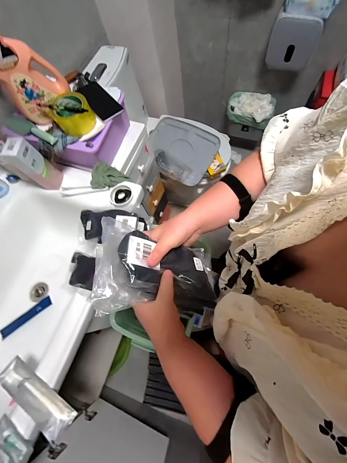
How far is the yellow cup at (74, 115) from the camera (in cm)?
58.1
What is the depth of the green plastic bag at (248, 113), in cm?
127.4
